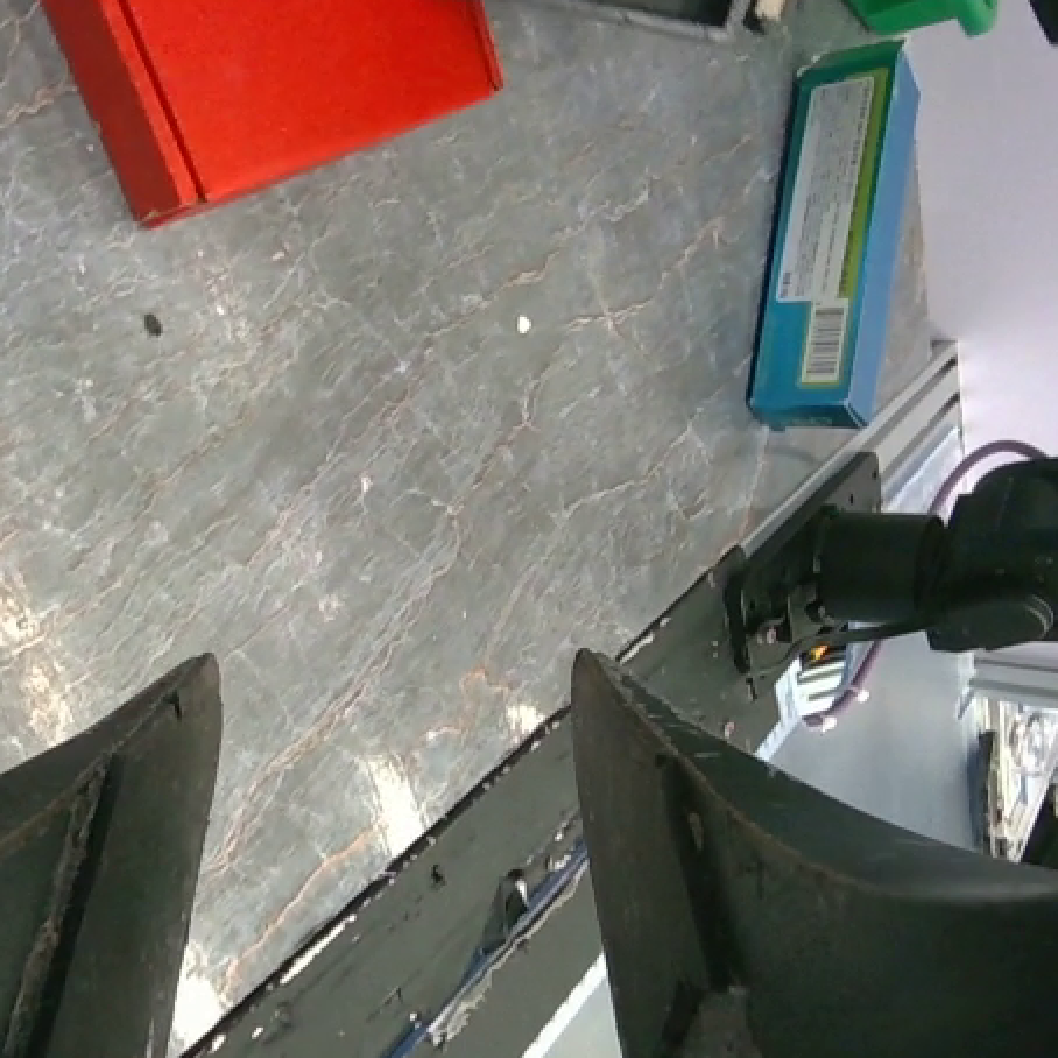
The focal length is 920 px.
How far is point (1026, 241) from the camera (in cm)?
64.5
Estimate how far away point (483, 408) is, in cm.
32.7
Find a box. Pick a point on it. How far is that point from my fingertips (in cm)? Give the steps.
Where the fingertips would meet: at (391, 669), depth ≈ 14.9 cm
Box: at (849, 161), depth ≈ 45.7 cm
Ahead = object depth - fingertip depth = 45.7 - 14.9 = 30.8 cm
Right of the fingertips ≈ 22.6 cm
Down from the fingertips ≈ -21.5 cm
Distance = √(ahead² + right² + down²) = √(30.8² + 22.6² + (-21.5)²) = 43.8 cm
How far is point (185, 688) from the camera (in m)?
0.12
